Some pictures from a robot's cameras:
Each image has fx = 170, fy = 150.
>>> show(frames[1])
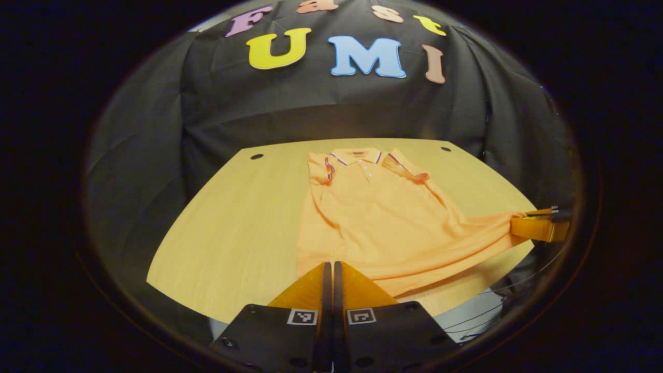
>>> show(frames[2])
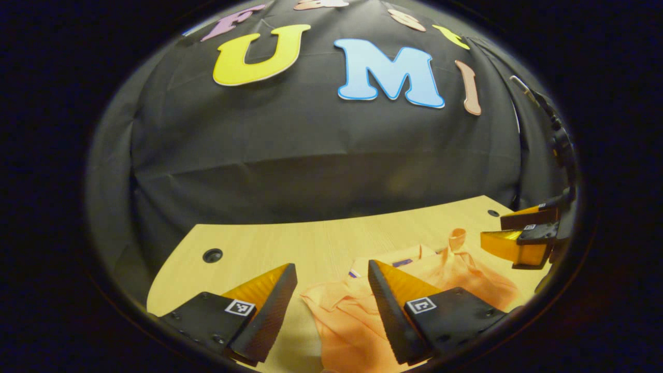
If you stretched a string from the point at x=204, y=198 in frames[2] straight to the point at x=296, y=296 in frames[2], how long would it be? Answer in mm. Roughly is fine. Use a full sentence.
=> The point at x=296, y=296 in frames[2] lies at a distance from the point at x=204, y=198 in frames[2] of about 453 mm.
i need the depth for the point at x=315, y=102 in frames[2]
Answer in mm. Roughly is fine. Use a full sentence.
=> The camera is separated from the point at x=315, y=102 in frames[2] by 392 mm.
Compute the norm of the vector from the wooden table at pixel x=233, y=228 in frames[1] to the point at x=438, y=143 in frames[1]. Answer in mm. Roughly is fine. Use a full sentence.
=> A straight line from the wooden table at pixel x=233, y=228 in frames[1] to the point at x=438, y=143 in frames[1] would be 977 mm long.
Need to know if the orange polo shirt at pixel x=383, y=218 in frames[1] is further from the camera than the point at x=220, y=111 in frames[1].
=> No
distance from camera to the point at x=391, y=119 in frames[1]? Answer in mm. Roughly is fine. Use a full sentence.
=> The estimated depth of the point at x=391, y=119 in frames[1] from the camera is 736 mm.
